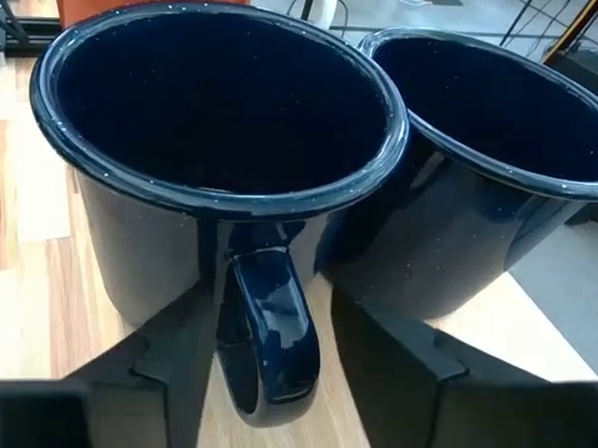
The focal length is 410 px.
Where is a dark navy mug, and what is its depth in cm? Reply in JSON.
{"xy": [525, 151], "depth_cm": 16.9}
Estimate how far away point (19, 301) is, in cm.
30.7
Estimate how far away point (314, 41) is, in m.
0.141
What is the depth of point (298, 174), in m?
0.163
